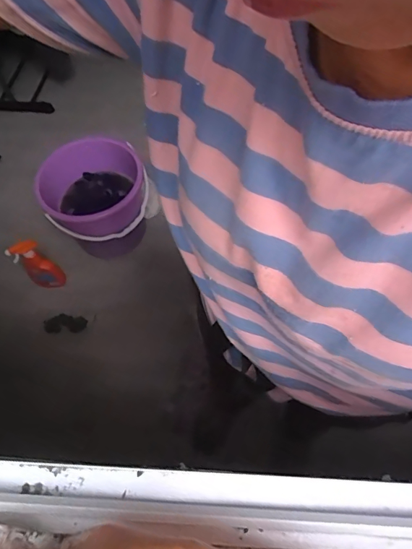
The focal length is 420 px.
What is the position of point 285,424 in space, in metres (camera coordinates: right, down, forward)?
(0.204, 0.387, 1.078)

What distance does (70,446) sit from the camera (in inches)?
45.56

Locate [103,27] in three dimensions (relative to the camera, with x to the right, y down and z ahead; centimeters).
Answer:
(-6.4, -15.2, 25.8)

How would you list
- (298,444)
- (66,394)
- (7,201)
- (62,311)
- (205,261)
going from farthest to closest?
(7,201), (62,311), (66,394), (298,444), (205,261)

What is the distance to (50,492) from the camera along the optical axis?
0.227m

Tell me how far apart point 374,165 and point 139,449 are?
3.787 ft

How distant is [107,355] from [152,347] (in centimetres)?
14.4

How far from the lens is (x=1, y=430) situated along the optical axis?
114.8cm

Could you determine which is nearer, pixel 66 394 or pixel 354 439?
pixel 66 394

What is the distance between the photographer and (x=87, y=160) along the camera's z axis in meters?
1.317

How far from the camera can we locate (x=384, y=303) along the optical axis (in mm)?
202

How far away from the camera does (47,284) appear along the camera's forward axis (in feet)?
4.459

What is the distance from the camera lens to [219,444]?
1.087m

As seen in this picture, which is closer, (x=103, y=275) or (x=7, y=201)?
(x=103, y=275)

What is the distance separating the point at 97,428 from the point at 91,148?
0.851m

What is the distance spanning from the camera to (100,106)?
5.823ft

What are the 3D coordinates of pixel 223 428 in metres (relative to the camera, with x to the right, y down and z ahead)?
(0.047, 0.411, 1.119)

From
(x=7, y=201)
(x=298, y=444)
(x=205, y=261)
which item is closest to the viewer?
(x=205, y=261)

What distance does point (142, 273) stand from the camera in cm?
144.8

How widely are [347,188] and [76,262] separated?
1.422 m

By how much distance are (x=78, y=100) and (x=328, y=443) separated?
171.4cm

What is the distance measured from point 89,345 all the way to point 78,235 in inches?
13.89

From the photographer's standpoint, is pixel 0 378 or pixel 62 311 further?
pixel 62 311
